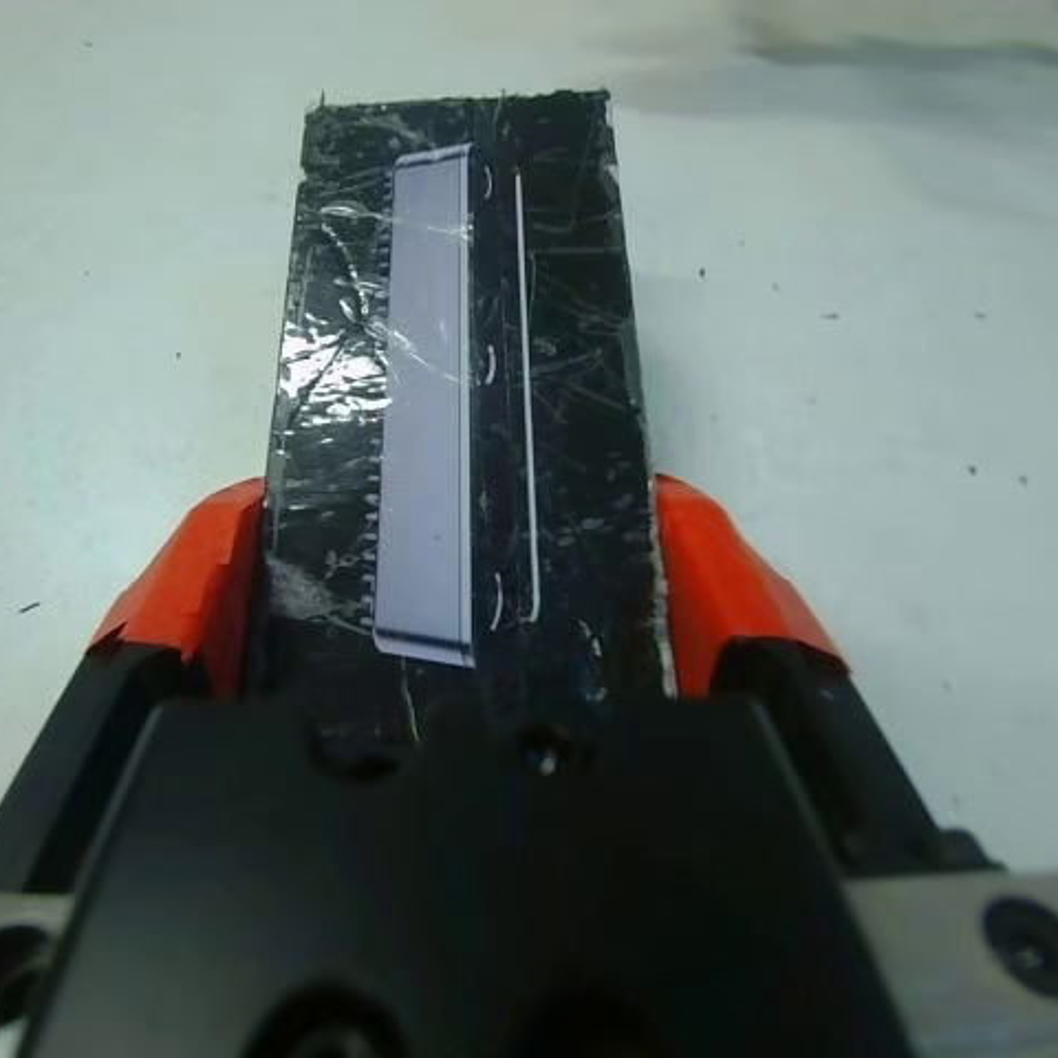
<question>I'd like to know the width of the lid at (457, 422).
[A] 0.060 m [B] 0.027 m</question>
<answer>A</answer>
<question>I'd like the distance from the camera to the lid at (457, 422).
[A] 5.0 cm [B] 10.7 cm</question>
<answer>B</answer>
